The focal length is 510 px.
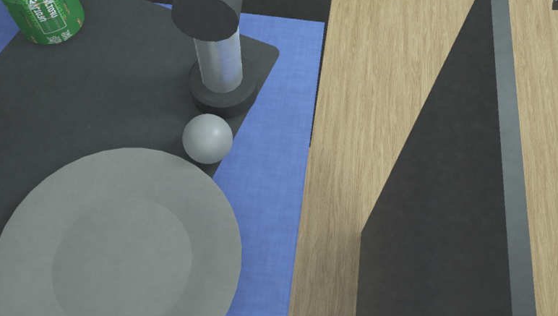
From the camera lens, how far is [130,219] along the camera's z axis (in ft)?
1.857

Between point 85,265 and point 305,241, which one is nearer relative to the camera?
point 85,265

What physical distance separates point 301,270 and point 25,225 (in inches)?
37.67

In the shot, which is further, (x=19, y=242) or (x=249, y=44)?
(x=249, y=44)

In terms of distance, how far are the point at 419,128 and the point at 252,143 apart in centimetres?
37.2

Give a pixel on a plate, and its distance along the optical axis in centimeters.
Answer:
[118, 248], 55.1 centimeters

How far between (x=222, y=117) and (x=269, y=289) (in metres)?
0.213

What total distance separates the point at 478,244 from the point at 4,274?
483mm

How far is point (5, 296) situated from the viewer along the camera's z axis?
51.2 centimetres

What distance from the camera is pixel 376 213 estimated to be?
1229 mm

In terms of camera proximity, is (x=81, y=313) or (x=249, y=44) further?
(x=249, y=44)

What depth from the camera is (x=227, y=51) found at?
542 millimetres

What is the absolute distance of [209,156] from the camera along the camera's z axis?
565 mm

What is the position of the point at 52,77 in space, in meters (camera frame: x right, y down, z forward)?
(-0.289, -0.103, 0.654)

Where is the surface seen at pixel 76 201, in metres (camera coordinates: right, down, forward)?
(-0.224, 0.048, 0.569)

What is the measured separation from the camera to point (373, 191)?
1.521 m

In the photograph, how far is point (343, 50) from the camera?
175.5cm

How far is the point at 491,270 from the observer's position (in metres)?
0.480

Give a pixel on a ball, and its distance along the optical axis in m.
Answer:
[207,139], 0.556 m
